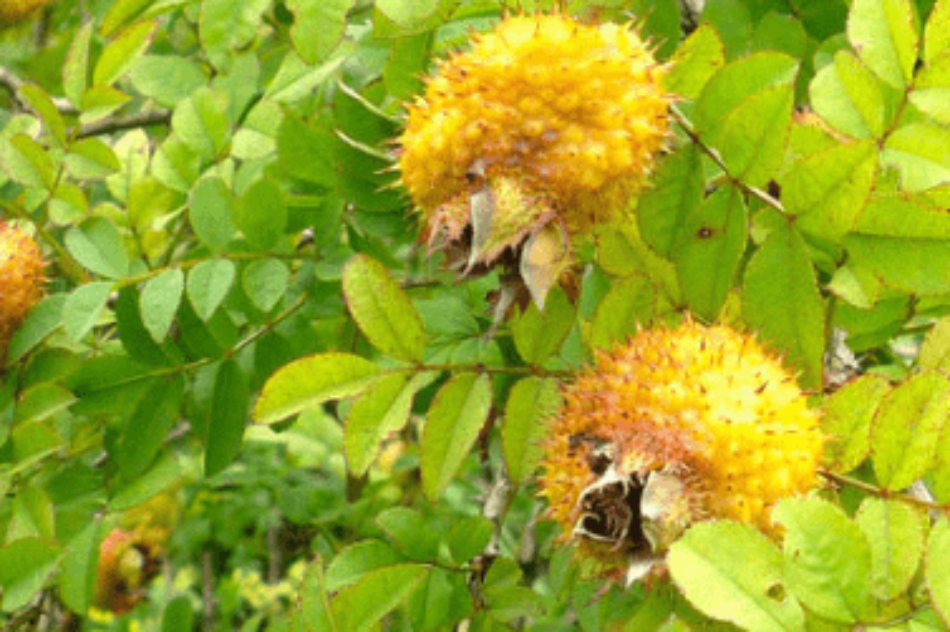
From the viewpoint of this photo, the yellow-green leaf @ (313, 383) is 10in away.
From the viewpoint of this photo, the spiky yellow fruit @ (532, 137) is 9in away.
From the viewpoint of this photo, the spot at (943, 74) is 9in away.
From the viewpoint of this photo, the spot at (913, 139) is 10in away.
From the viewpoint of this photo, the spot at (550, 39) is 9in away.
